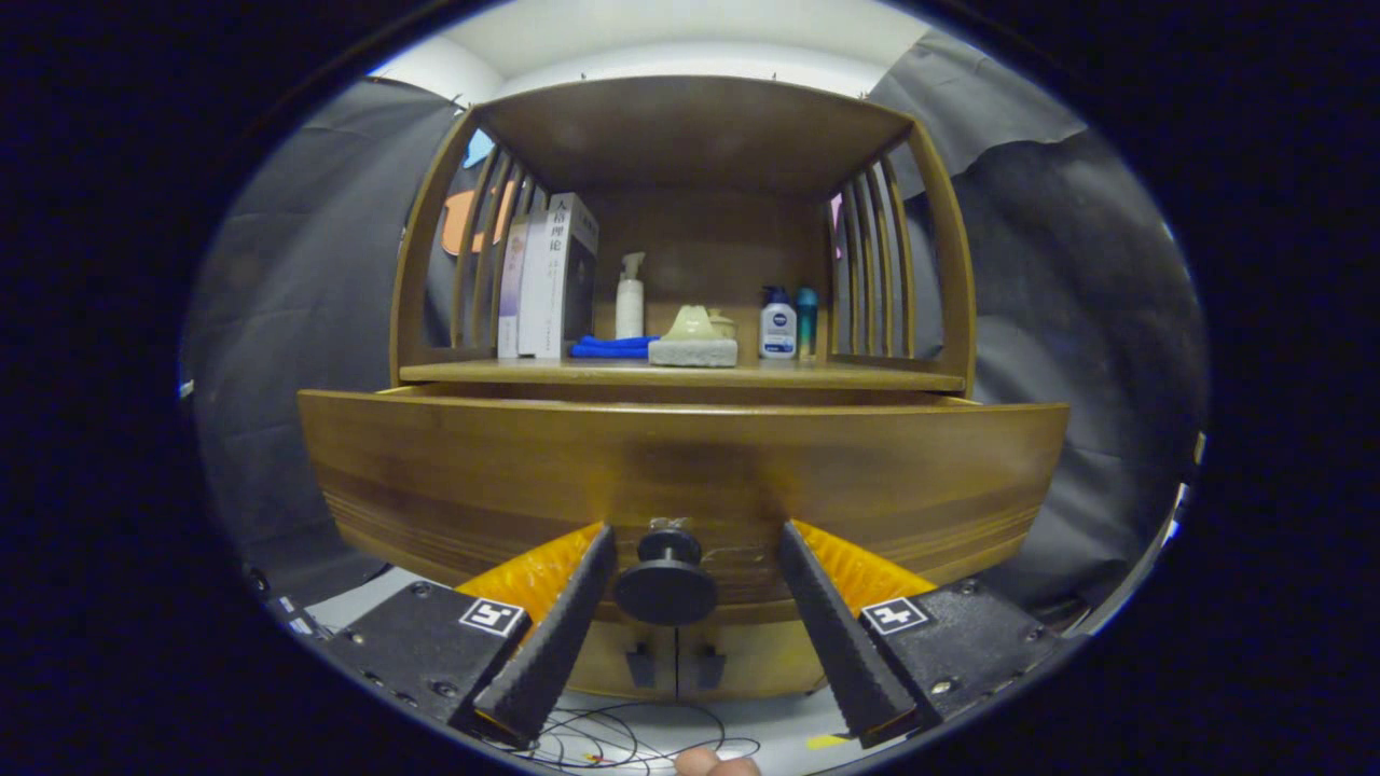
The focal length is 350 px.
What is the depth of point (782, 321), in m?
0.558
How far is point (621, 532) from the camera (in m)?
0.142
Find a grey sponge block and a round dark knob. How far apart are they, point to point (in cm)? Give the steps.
Grey sponge block: at (668, 351), depth ≈ 26.9 cm
Round dark knob: at (663, 589), depth ≈ 9.9 cm
Offset across the image ≈ 11.4 cm
Depth offset = 26.9 - 9.9 = 17.0 cm
Straight-line distance = √(offset across the image² + depth offset²) = √(11.4² + 17.0²) = 20.5 cm
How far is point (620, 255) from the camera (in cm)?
55.7
